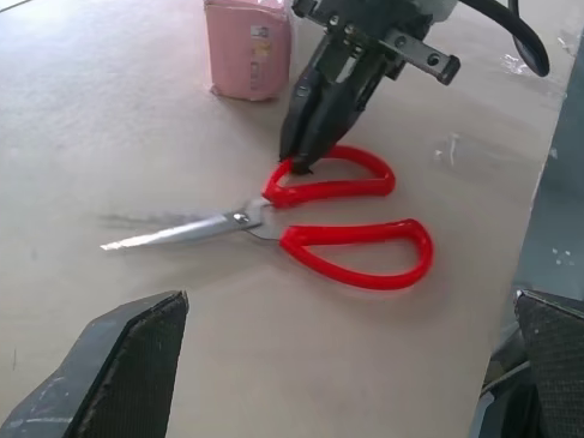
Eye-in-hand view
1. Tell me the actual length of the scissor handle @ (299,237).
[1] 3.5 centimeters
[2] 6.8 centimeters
[2] 6.8 centimeters
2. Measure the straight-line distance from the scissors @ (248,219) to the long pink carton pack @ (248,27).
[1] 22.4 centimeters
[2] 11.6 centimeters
[2] 11.6 centimeters
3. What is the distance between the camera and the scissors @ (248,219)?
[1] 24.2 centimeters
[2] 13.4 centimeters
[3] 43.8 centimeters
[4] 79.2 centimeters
[1] 24.2 centimeters
